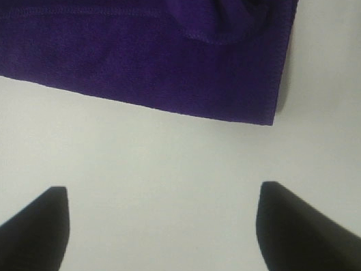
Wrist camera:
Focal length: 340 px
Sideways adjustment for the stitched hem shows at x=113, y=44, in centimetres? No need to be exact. left by 3 cm
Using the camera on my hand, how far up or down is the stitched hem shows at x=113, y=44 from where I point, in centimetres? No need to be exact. up by 4 cm
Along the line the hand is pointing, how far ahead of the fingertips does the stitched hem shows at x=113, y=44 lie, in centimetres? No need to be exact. 15 cm
